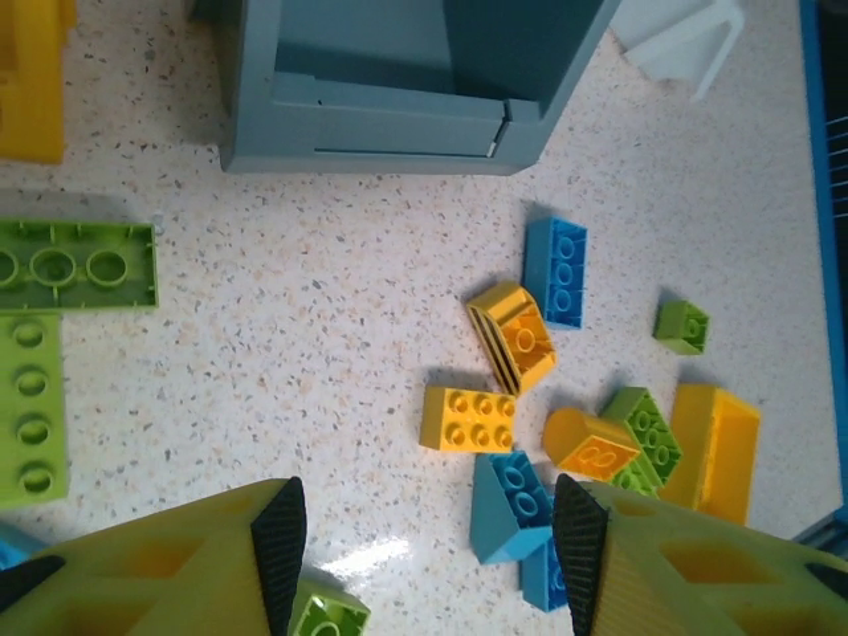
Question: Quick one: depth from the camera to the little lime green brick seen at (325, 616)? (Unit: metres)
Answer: ~0.221 metres

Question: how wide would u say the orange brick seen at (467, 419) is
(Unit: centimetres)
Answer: ~3.2 centimetres

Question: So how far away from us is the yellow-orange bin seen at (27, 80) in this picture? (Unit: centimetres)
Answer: ~15.2 centimetres

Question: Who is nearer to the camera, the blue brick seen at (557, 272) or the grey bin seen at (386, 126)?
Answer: The grey bin

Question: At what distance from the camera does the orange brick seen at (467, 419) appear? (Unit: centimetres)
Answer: ~26.7 centimetres

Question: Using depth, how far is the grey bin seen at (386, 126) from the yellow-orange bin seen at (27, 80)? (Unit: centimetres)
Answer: ~11.8 centimetres

